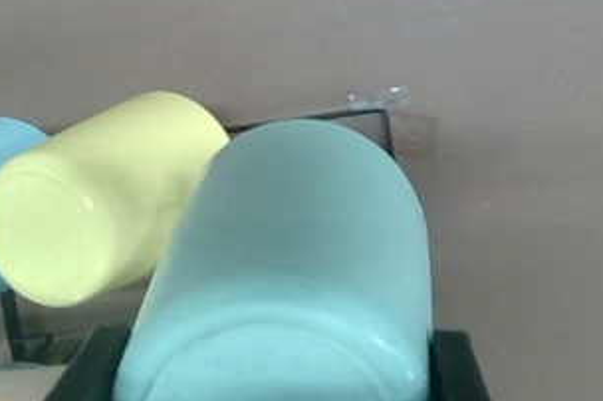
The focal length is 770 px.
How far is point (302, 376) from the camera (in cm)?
12.5
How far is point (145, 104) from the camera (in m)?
0.34
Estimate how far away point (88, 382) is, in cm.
13.2
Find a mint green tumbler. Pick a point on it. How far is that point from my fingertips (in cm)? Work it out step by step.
Where the fingertips would meet: pixel (285, 368), depth ~ 16.4 cm
Mint green tumbler: pixel (272, 384), depth ~ 12.5 cm
Forward = object depth - fingertip depth = 12.5 - 16.4 = -3.9 cm
Right of the fingertips ~ 0.0 cm
Down from the fingertips ~ -1.1 cm
Distance = sqrt(forward**2 + right**2 + down**2) = sqrt((-3.9)**2 + 0.0**2 + (-1.1)**2) = 4.1 cm
